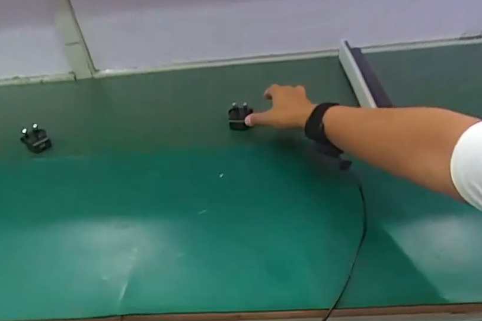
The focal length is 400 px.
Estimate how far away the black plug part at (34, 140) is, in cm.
81.0
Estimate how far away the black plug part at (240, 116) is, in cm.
75.9
